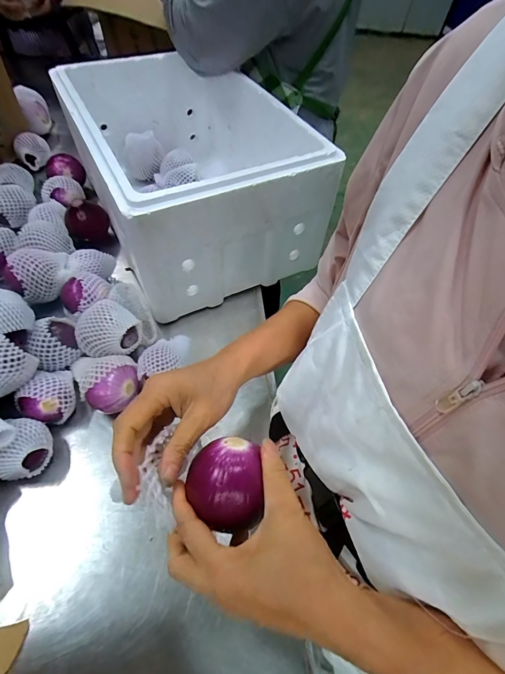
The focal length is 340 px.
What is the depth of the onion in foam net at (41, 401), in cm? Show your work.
Edge pixels: (14, 397), (76, 397)
Actual size ≈ 9.2 cm
Apparent size = 76 - 14 = 62 px
Depth = focal length × actual size / apparent size = 340 × 9.2 / 62 = 50.5 cm
